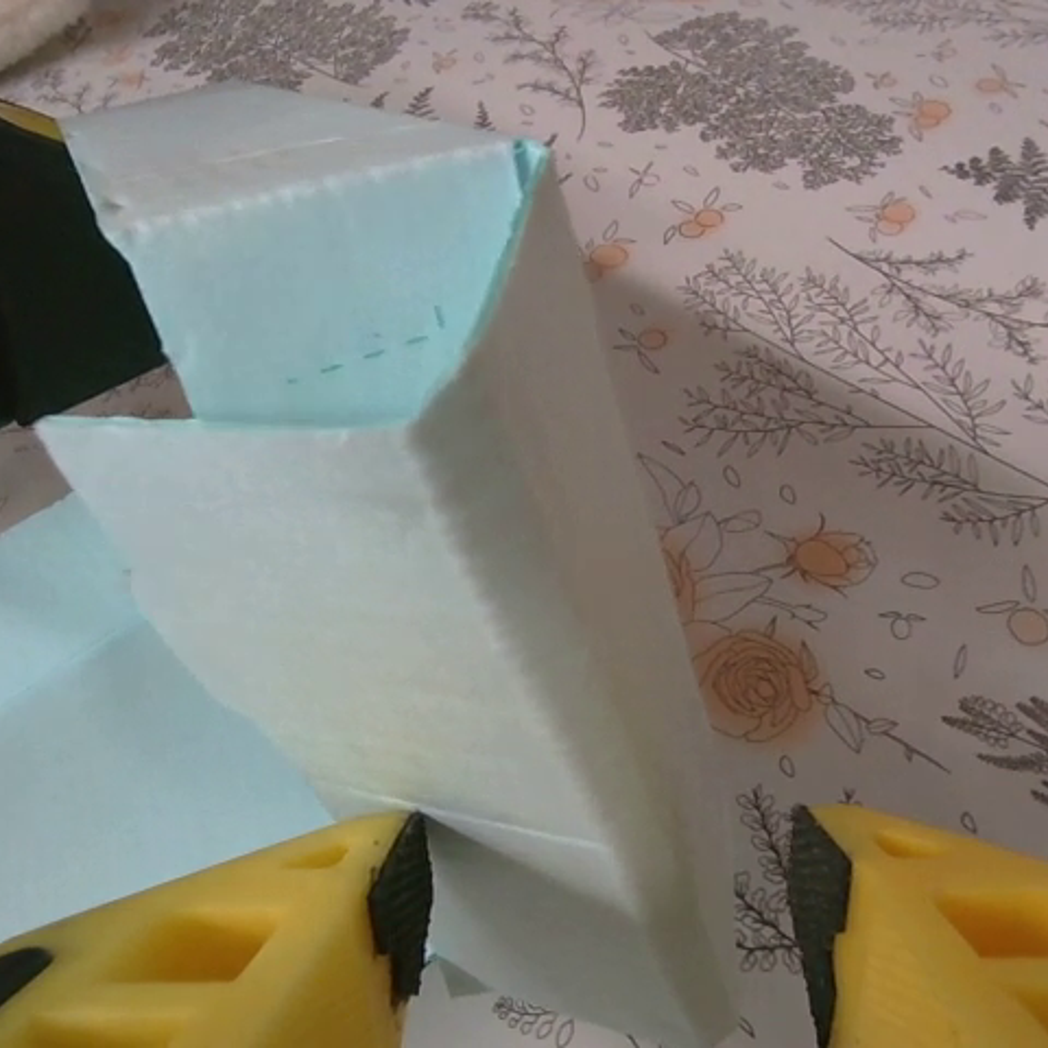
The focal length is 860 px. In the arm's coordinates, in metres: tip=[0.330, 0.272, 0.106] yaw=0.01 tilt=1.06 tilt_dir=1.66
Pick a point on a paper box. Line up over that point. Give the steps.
Paper box: pixel (387, 555)
Going straight down, the gripper lands at: (611, 848)
Error right in the image: about -0.011 m
Error up in the image: about 0.010 m
Image right, in the arm's axes = (cos(yaw), sin(yaw)) = (cos(0.01), sin(0.01)) = (1.000, 0.010)
Image up, in the arm's axes = (-sin(yaw), cos(yaw)) = (-0.010, 1.000)
Move = error right * image right + error up * image up = -0.011 * (1.000, 0.010) + 0.010 * (-0.010, 1.000) = (-0.011, 0.010) m
Goal = tip + move = (0.330, 0.272) + (-0.011, 0.010) = (0.319, 0.282) m
Distance to move = sqrt((-0.011)^2 + 0.010^2) = 0.015 m
Lined up before the move (within 0.02 m)? 0.015 < 0.02, so yes
